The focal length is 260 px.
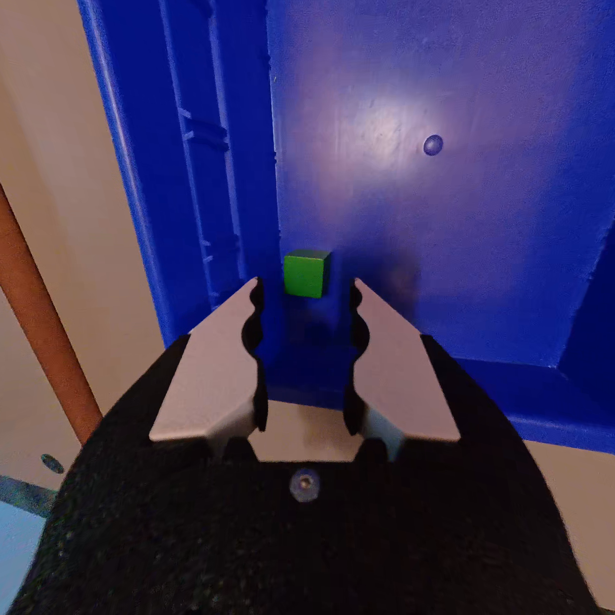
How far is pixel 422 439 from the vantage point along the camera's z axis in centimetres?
6.2

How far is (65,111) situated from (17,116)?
0.05 m

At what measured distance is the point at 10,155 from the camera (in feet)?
0.69

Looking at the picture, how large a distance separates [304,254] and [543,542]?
145mm

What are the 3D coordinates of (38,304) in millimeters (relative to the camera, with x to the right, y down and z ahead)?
(-267, -3, 256)

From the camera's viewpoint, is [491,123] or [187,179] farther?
[491,123]

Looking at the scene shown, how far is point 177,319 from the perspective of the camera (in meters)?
0.10

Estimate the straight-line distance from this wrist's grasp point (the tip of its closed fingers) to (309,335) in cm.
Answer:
6.2

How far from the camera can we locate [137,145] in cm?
8.1

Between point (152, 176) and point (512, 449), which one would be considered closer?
point (512, 449)

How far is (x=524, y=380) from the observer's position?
0.16 metres

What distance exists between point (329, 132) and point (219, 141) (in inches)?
2.70

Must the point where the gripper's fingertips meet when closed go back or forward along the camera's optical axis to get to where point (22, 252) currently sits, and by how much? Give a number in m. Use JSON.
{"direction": "forward", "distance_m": 0.091}

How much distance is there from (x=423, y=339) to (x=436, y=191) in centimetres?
10.2

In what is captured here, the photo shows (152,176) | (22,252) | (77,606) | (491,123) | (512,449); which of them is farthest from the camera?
(22,252)

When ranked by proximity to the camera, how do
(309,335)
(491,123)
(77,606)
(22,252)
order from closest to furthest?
1. (77,606)
2. (491,123)
3. (309,335)
4. (22,252)

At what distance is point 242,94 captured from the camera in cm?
12.5

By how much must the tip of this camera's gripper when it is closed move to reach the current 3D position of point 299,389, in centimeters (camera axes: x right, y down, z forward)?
(-0.5, 6.6, 1.0)

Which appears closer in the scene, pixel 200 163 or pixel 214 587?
pixel 214 587

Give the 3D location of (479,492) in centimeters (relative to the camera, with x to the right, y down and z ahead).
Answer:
(3.5, 3.8, 5.2)

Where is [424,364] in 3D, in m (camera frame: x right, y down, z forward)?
(0.037, 0.018, 0.082)

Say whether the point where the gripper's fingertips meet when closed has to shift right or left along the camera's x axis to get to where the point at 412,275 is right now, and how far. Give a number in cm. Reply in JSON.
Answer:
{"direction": "right", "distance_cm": 6.8}

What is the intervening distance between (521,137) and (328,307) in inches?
5.51

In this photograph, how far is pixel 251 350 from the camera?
10.0cm

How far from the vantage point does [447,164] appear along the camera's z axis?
0.467 ft

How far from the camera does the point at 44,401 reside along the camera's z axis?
0.948ft

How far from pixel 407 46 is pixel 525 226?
0.11 metres
